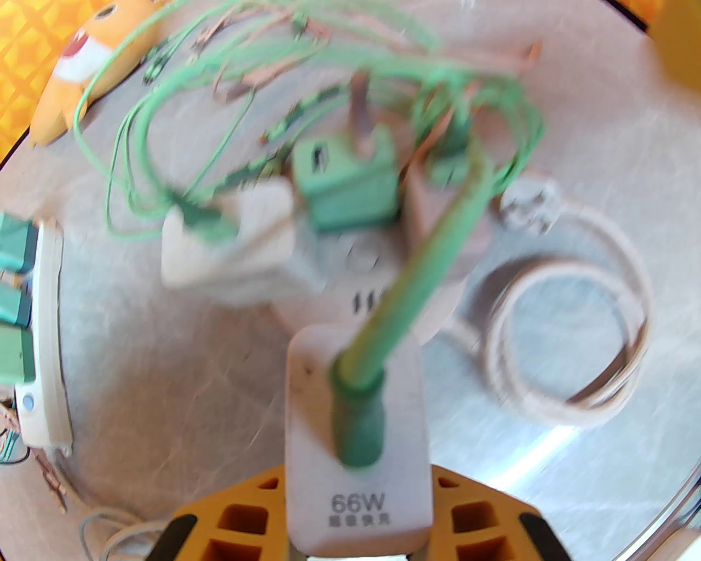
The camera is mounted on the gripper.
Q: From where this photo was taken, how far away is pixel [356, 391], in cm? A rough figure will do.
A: 6cm.
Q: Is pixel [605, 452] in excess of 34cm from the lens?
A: No.
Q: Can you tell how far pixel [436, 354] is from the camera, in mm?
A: 187mm.
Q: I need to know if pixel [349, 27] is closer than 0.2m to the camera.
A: No.
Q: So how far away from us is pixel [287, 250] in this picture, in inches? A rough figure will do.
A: 5in.
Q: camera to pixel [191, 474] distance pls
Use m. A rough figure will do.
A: 0.19m.
